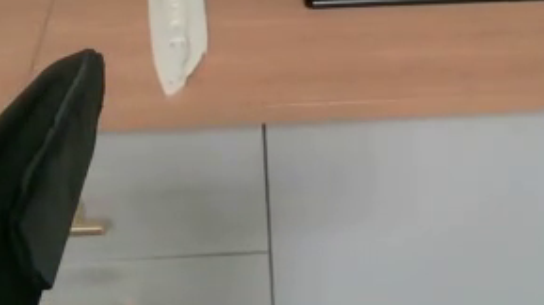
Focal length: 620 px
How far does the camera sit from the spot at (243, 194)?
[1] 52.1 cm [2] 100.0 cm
1
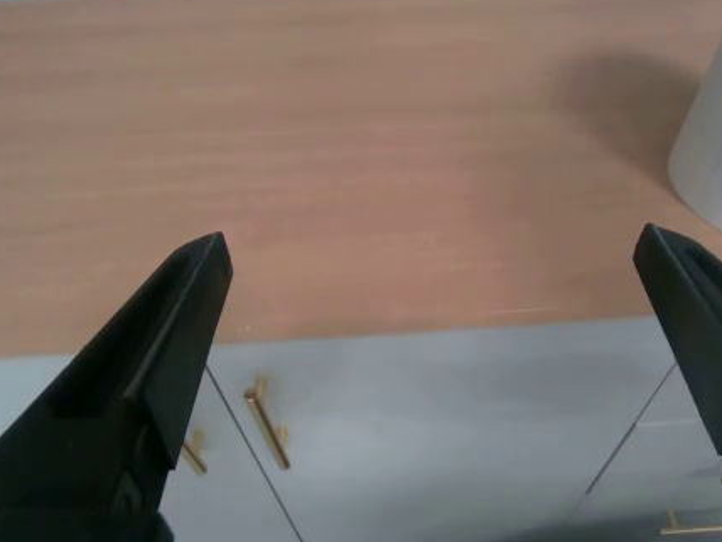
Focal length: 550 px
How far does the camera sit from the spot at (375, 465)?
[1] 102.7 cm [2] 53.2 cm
2
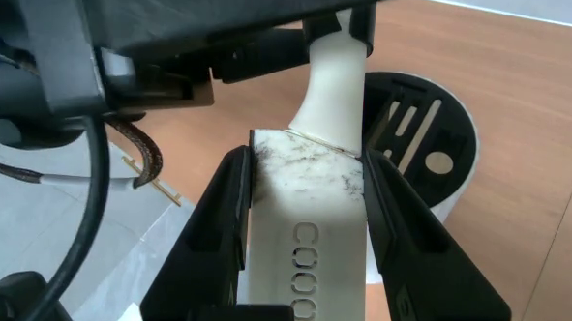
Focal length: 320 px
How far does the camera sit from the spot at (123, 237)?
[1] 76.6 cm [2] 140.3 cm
2
